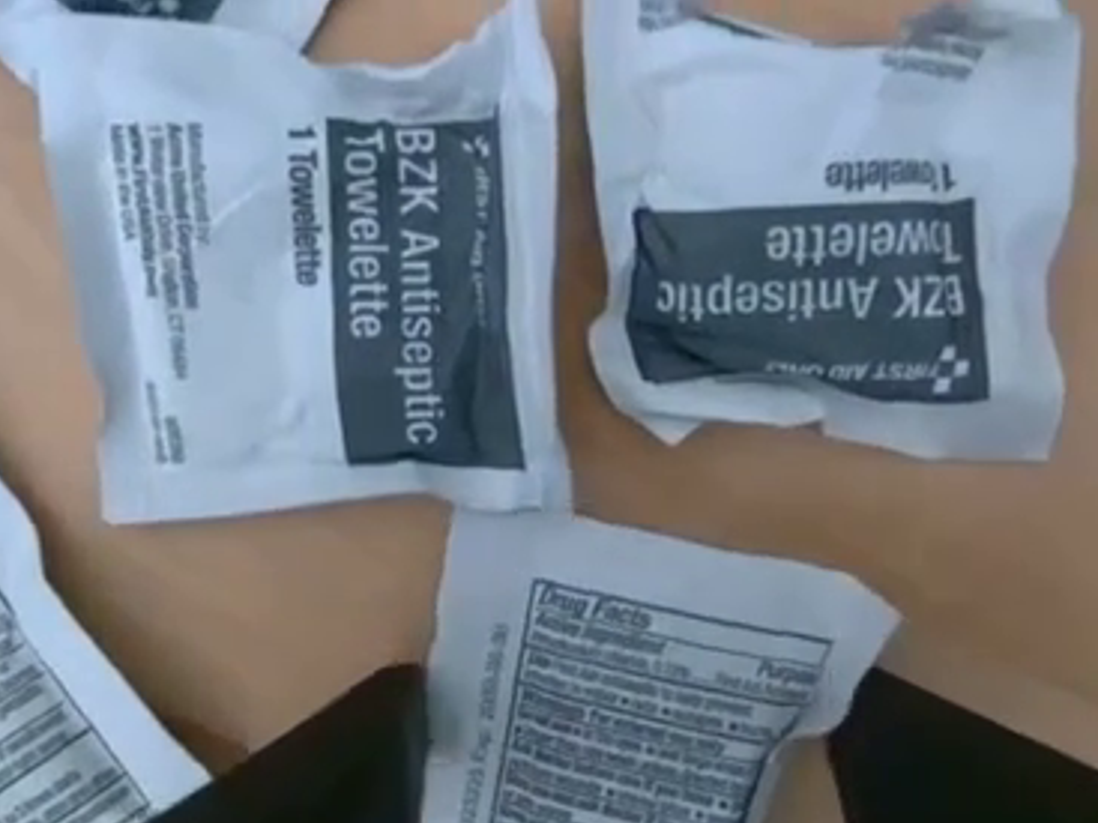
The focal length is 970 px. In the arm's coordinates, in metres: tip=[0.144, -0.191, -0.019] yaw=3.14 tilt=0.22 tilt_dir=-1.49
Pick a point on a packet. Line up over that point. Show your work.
Packet: pixel (836, 178)
Going straight down, the gripper lands at: (638, 711)
Gap right in the image ≈ 0.019 m
Gap up in the image ≈ 0.056 m
Image right, in the arm's axes = (cos(yaw), sin(yaw)) = (cos(3.14), sin(3.14)) = (-1.000, 0.002)
Image up, in the arm's axes = (-sin(yaw), cos(yaw)) = (-0.002, -1.000)
Move = gap right * image right + gap up * image up = 0.019 * (-1.000, 0.002) + 0.056 * (-0.002, -1.000) = (-0.019, -0.056) m
Target = tip + move = (0.144, -0.191) + (-0.019, -0.056) = (0.125, -0.247) m
Distance to move = sqrt((-0.019)^2 + (-0.056)^2) = 0.059 m
Lined up already (within 0.02 m)? 0.059 >= 0.02, so no
